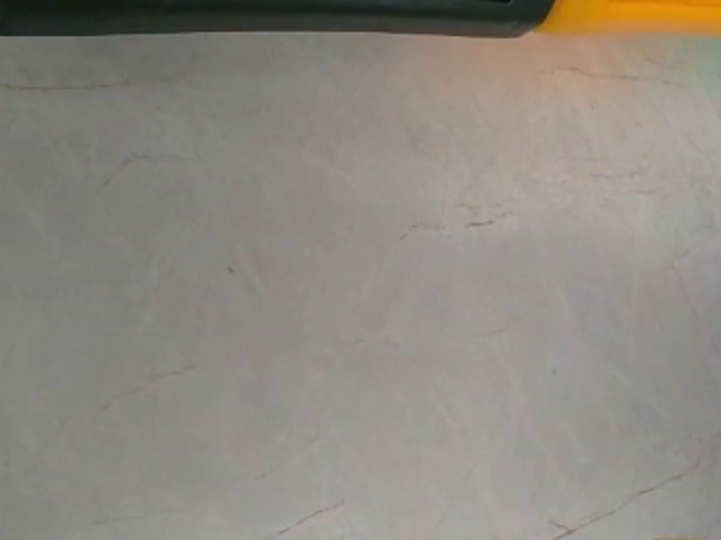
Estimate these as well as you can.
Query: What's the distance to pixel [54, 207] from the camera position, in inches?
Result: Approximately 5.8 inches.
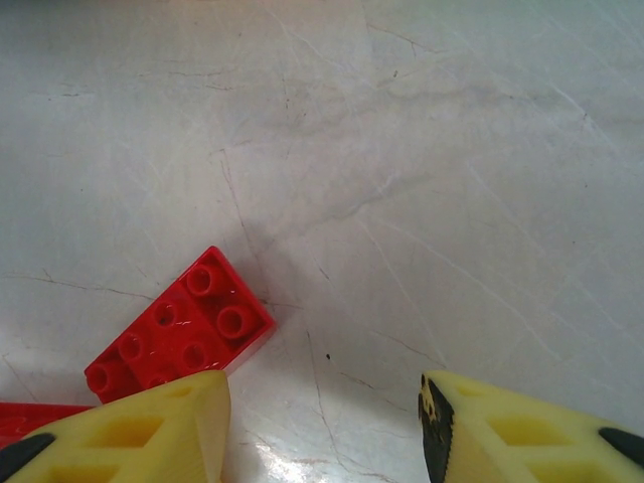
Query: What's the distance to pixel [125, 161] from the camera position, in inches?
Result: Approximately 6.2 inches.
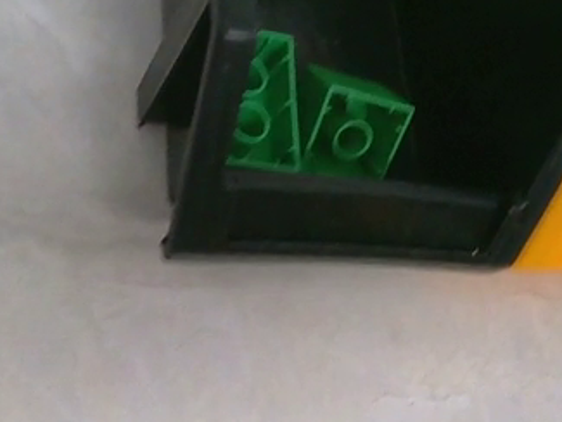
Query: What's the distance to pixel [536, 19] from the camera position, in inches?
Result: Approximately 8.8 inches.
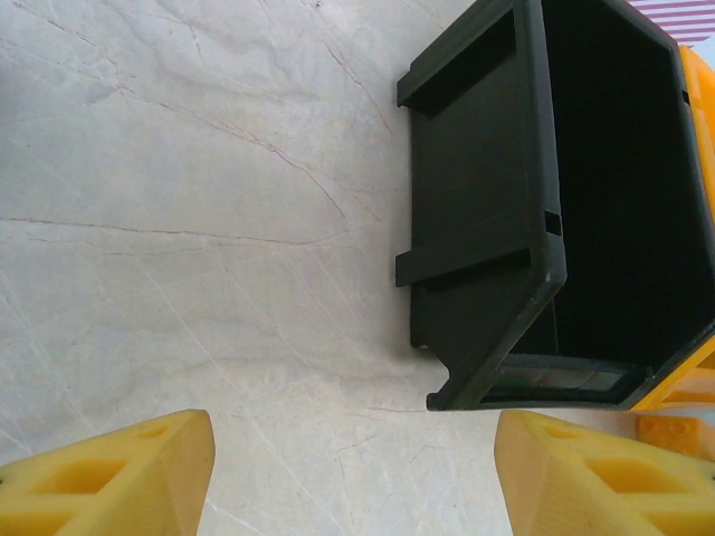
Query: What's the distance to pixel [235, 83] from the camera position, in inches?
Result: Approximately 6.9 inches.
